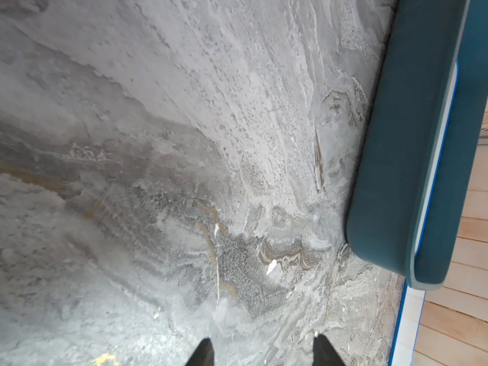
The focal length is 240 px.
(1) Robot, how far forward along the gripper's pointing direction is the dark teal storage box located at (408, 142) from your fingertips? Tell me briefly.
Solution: 149 millimeters from the fingertips.
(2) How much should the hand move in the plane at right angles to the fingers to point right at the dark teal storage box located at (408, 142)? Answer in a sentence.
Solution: Slide 127 millimeters to the right and 45 millimeters up.
